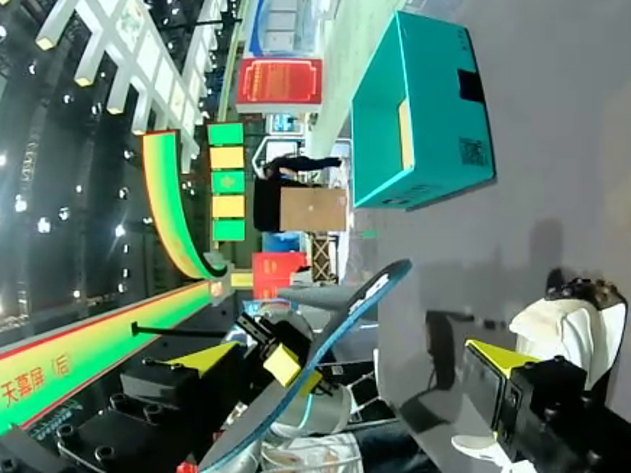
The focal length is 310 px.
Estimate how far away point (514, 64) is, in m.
0.349
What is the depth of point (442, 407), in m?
0.565
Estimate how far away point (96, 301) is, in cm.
463.8
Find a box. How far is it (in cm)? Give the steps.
Position in the image: (310, 209)
Opposite edges: (314, 188), (314, 230)
Size in the image = 230 - 188 = 42 px
True size ≈ 71.6 cm
Distance from the camera = focal length · true size / size in the image = 310 · 71.6 / 42 = 528.5 cm
